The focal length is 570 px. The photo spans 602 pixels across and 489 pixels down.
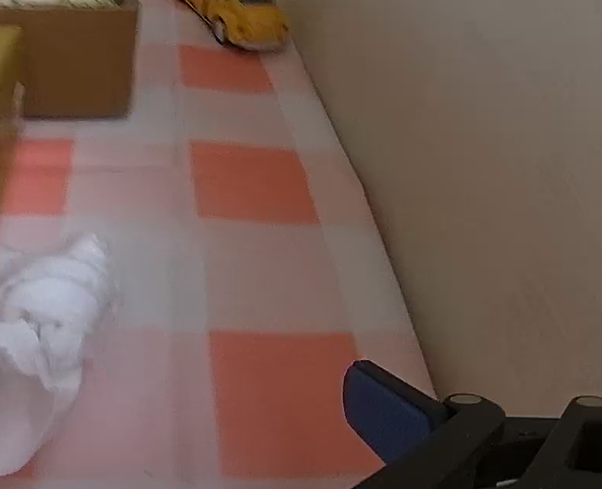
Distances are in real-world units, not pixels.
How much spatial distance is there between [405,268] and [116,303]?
12.3 cm

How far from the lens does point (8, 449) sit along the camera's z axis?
0.393ft

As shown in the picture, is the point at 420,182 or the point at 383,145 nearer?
the point at 420,182

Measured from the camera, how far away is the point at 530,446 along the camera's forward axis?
0.09 metres

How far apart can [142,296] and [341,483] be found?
9.7 centimetres

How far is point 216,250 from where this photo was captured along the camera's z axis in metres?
0.23

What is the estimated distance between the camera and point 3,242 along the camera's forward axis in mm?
203

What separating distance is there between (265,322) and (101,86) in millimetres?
143

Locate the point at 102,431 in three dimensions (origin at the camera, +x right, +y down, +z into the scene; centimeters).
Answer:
(-5.9, 5.8, 16.2)

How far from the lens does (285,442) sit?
17.7 cm

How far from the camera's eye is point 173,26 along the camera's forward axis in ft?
1.21

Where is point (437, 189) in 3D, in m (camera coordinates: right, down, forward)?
(0.057, -0.022, 0.230)

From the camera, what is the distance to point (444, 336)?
0.715 feet

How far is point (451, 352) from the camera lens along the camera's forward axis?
213 mm

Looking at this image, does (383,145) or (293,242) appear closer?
(293,242)

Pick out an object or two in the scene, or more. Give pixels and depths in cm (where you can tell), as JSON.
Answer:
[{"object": "yellow toy car", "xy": [235, 5], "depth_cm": 34.9}, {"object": "rolled white sock", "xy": [42, 317]}]

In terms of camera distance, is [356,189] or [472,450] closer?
[472,450]
